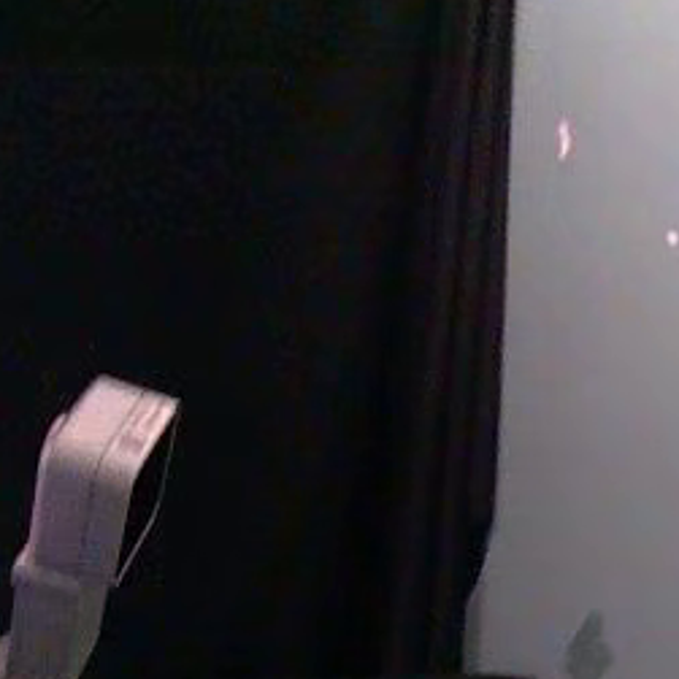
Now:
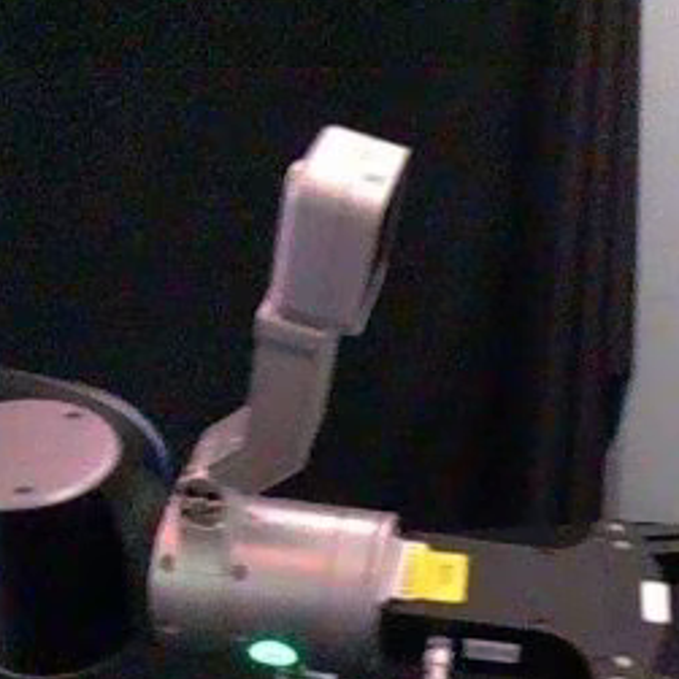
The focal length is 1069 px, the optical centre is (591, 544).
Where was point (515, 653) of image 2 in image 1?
out of view
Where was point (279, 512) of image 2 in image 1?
out of view
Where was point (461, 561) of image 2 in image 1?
out of view
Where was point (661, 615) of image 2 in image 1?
out of view
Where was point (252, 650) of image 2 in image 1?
out of view
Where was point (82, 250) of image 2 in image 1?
out of view
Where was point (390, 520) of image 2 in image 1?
out of view
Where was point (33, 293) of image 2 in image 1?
out of view
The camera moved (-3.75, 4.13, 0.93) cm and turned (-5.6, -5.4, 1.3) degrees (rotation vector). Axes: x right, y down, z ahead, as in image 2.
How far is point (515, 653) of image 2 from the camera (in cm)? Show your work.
In image 1: out of view, so can't triangulate
Depth ≈ 36.1 cm
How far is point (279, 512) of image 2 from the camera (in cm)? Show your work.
In image 1: out of view, so can't triangulate
Depth ≈ 35.6 cm
